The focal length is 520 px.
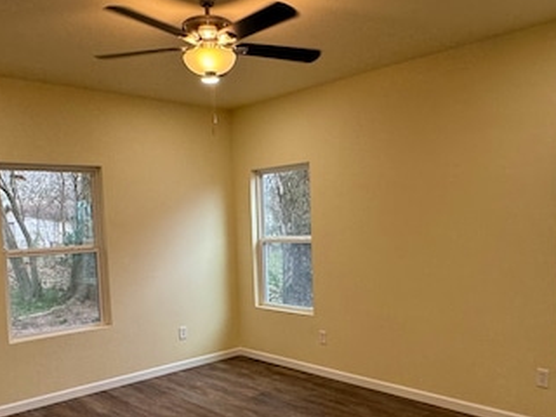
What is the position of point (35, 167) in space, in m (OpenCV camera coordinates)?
(-2.00, -0.32, 4.44)

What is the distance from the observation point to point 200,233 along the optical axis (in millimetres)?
5391

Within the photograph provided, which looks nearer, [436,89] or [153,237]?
[436,89]

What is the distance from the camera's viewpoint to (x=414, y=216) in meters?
4.05

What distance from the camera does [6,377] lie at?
4104 mm

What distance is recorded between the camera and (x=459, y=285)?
3.74 metres

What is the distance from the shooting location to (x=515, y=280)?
3450mm

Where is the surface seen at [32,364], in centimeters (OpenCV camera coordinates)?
(-202, 129, 424)

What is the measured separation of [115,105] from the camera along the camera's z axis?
4.84m

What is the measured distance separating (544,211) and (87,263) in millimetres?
3752

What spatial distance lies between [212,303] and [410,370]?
7.50 ft

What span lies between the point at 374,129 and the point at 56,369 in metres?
3.35

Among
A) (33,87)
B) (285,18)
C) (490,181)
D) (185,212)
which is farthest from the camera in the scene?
(185,212)

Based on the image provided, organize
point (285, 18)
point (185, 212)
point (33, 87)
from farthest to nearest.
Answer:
point (185, 212) → point (33, 87) → point (285, 18)

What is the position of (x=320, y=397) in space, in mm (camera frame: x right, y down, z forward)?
(360, 1595, 4210)

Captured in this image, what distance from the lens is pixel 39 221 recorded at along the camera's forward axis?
14.7 feet

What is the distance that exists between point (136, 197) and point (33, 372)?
175 centimetres

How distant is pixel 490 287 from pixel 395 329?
3.00 feet

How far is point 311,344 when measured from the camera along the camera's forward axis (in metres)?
4.90

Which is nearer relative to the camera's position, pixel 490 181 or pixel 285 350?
pixel 490 181

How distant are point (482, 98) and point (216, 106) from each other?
279cm

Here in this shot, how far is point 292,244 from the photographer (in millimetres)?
5223

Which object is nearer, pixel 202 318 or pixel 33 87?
pixel 33 87
